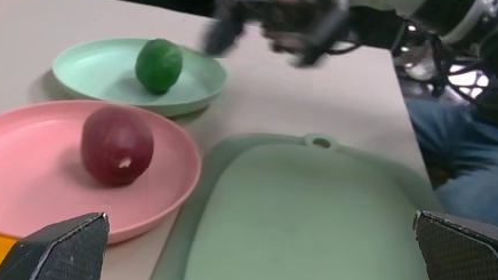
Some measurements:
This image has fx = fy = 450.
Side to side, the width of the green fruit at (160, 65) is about 50 millimeters.
